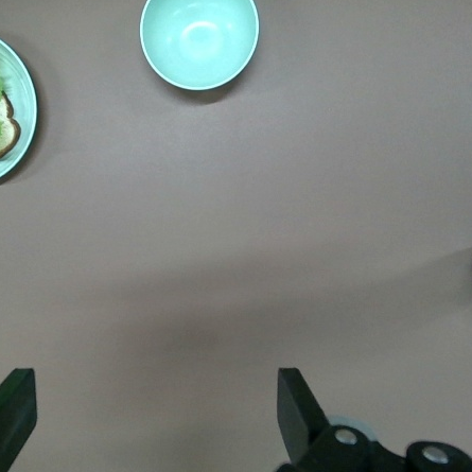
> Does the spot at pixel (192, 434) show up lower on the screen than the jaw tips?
Yes.
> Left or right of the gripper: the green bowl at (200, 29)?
For the green bowl at (200, 29), it's right.
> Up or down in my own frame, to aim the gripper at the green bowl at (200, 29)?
Go up.
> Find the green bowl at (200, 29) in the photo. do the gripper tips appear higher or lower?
The gripper tips are lower in the photo.
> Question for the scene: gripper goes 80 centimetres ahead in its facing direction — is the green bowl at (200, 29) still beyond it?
No
